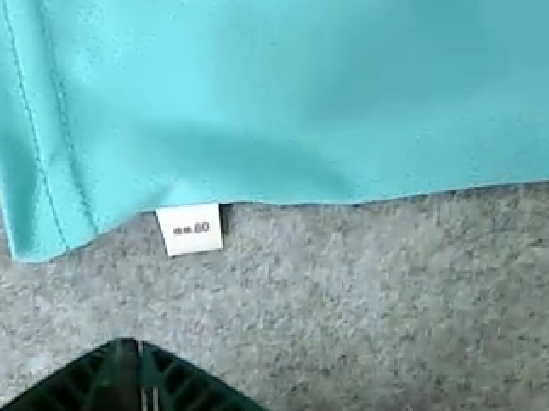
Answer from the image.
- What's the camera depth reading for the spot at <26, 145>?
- It's 164 millimetres away.
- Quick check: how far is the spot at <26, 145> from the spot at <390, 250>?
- 91 millimetres
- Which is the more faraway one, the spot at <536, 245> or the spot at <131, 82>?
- I think the spot at <536, 245>.
